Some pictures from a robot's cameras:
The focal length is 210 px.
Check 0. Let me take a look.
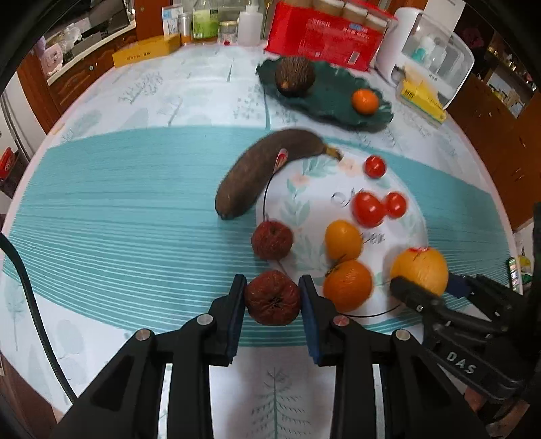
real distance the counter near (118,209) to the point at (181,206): 69 millimetres
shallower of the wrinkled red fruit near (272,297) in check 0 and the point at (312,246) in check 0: The wrinkled red fruit near (272,297) in check 0
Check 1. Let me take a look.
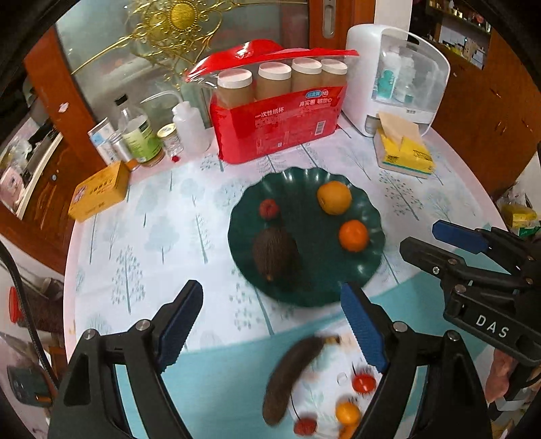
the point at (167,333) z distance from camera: 70 millimetres
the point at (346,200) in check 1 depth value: 306 millimetres
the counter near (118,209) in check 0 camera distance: 163 millimetres
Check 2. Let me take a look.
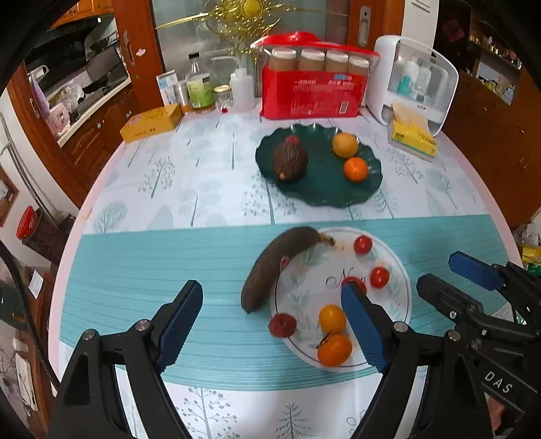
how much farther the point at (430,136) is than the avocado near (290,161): 67 millimetres
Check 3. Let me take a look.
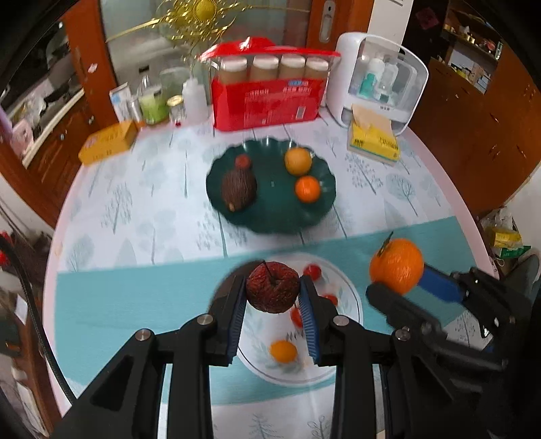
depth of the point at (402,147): 513 millimetres
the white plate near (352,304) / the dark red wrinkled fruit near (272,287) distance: 242 millimetres
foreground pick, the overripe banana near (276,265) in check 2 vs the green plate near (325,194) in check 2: The overripe banana
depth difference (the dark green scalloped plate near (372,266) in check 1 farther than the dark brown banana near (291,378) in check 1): 72 millimetres
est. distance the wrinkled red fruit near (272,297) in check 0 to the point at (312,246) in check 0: 86 millimetres
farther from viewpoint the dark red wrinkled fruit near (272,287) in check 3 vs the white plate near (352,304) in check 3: The white plate
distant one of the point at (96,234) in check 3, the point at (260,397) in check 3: The point at (96,234) in check 3
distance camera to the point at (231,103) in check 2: 525 millimetres
